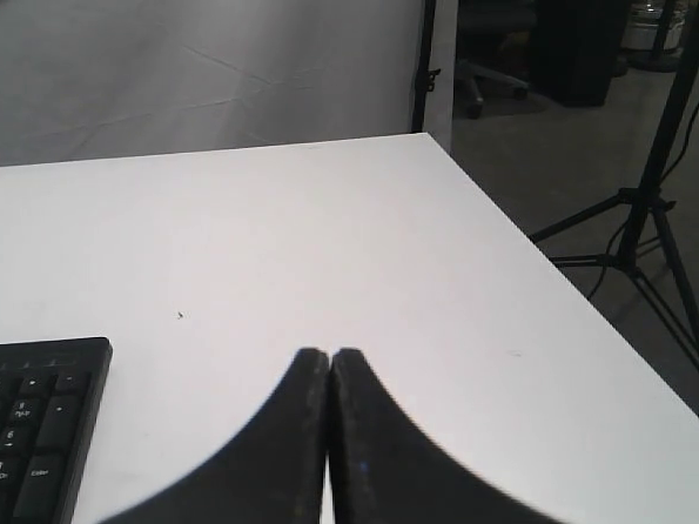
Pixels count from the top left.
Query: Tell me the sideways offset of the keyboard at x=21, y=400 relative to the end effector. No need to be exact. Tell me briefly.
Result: 16 centimeters to the left, more or less.
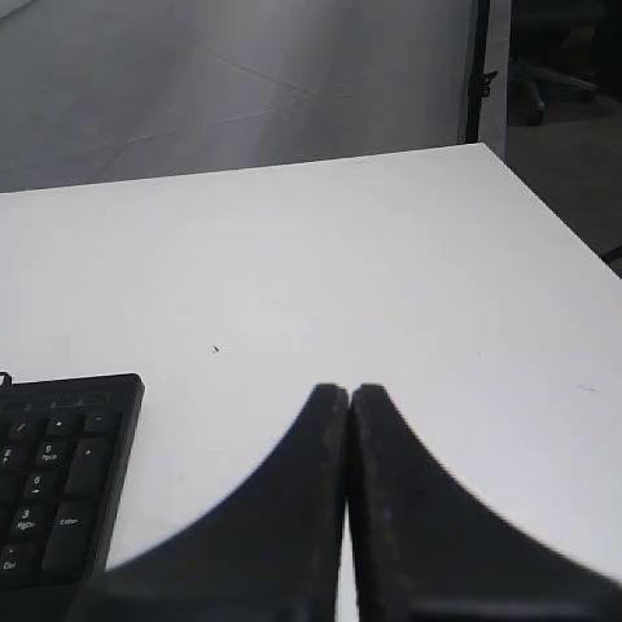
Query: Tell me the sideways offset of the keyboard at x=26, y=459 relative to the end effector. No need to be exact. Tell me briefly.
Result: 15 centimeters to the left, more or less.
